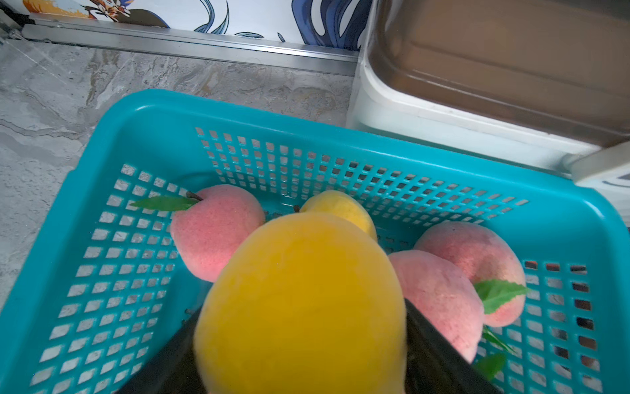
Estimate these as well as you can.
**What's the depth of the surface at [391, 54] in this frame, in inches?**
4.5 in

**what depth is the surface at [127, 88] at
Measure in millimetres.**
255 mm

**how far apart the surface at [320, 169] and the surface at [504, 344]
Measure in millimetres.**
185 mm

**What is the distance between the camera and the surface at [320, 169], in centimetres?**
17.9 cm

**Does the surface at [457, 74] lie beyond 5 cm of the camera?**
Yes

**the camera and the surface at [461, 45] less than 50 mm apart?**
No

